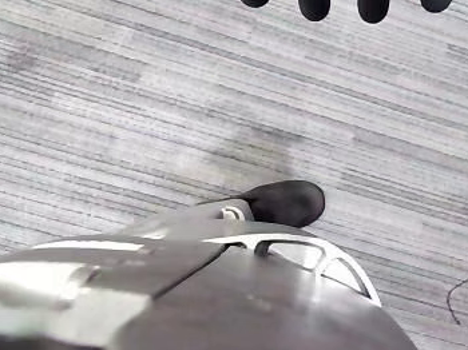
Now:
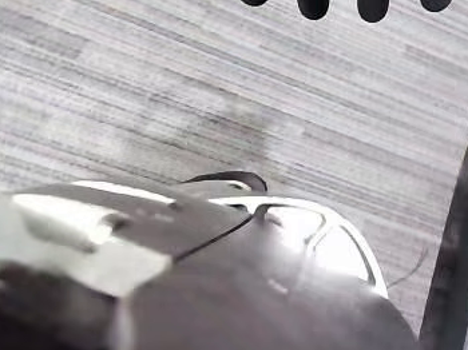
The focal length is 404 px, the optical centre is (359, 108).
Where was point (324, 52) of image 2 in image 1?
[367, 58]
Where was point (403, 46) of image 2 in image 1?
[445, 45]
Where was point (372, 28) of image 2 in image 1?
[411, 30]
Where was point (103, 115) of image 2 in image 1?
[165, 133]
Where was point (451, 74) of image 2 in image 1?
out of view
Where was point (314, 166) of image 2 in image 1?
[367, 171]
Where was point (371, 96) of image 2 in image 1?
[417, 98]
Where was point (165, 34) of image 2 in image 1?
[215, 52]
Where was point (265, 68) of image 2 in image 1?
[312, 78]
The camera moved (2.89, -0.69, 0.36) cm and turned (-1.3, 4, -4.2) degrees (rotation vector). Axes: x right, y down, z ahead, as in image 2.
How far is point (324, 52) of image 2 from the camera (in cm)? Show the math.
Match in image 1: (367, 58)
Lens distortion: small
Corrected for the turn = (367, 58) rotated by (1.3, -4, 4.2) degrees = (343, 48)
Disparity in x = 343 - 324 = 19 px
Pixels from centre = 343 - 359 = -16 px
Depth = (focal length · move right - pixels from centre · move ahead) / disparity = (404 · 2.89 - (-16) · 0.36) / 19 = (1167.56 - (-5.76)) / 19 = 1173.32 / 19 = 61.8 cm
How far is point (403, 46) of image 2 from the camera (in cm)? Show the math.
Match in image 1: (445, 45)
Lens distortion: small
Corrected for the turn = (445, 45) rotated by (1.3, -4, 4.2) degrees = (421, 42)
Disparity in x = 421 - 403 = 18 px
Pixels from centre = 421 - 359 = 62 px
Depth = (focal length · move right - pixels from centre · move ahead) / disparity = (404 · 2.89 - 62 · 0.36) / 18 = (1167.56 - 22.32) / 18 = 1145.24 / 18 = 63.6 cm
